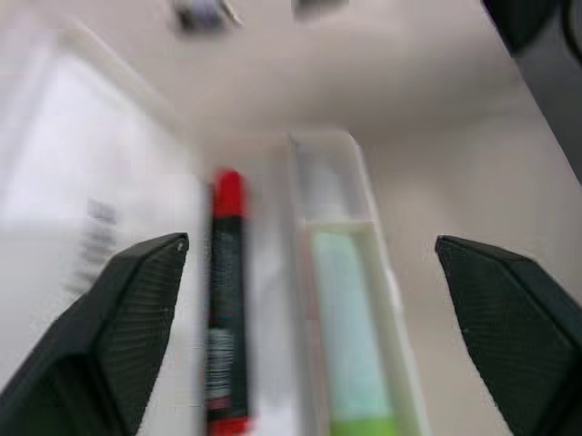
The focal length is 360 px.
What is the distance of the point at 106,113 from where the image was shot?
160 millimetres

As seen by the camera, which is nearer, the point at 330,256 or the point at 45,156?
the point at 45,156

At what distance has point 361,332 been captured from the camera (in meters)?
0.164

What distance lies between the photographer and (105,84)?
0.164 metres

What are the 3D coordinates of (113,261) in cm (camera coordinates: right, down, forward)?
(-3.8, 0.9, 7.7)

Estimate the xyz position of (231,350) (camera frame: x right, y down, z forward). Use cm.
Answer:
(-2.6, 5.9, 16.0)

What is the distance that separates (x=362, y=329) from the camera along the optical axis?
0.165 meters

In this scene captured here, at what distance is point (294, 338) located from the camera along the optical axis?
167 mm

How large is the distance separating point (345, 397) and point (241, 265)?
77 mm

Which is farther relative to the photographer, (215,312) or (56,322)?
(215,312)

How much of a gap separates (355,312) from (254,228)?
69 millimetres

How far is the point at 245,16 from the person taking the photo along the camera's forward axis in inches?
12.18

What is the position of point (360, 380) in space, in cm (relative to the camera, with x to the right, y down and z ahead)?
(3.0, 7.0, 15.4)

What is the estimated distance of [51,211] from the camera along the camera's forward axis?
0.398 feet

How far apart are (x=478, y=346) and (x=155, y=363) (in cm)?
7.1

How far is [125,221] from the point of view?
15.0cm

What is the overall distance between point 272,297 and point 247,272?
0.018m

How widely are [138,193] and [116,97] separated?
0.158ft

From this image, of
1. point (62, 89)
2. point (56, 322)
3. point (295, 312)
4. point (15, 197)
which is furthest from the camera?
point (295, 312)

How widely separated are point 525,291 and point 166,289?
7.6 centimetres

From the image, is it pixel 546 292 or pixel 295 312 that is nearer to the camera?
pixel 546 292

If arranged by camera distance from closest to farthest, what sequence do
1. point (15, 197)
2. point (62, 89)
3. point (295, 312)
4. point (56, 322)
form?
point (56, 322) → point (15, 197) → point (62, 89) → point (295, 312)

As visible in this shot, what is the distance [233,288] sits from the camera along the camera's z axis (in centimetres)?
17.4
